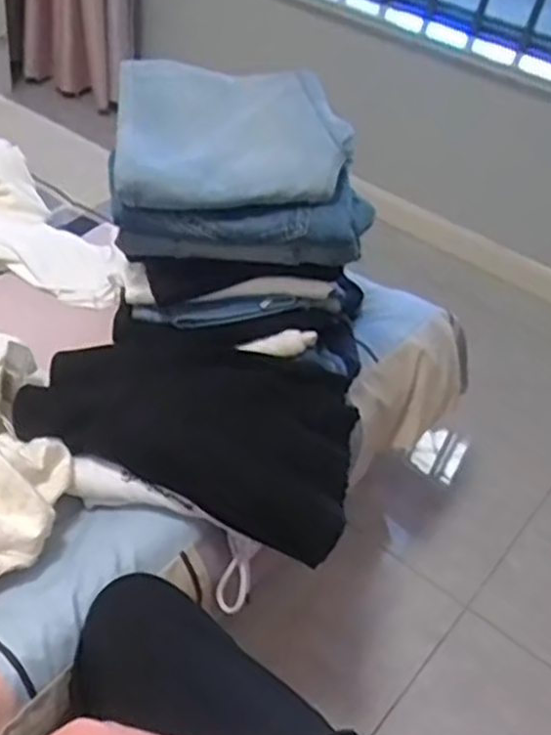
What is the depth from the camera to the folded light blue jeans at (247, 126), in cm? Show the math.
Edges: (117, 130), (353, 148)
Actual span parallel to the image plane ≈ 28.0 cm
Span in the image = √((353 − 117)² + (148 − 130)²) = 237 px
Focal length ≈ 750 px
Distance = focal length × actual span ÷ span in the image = 750 × 28.0 ÷ 237 = 88.6 cm
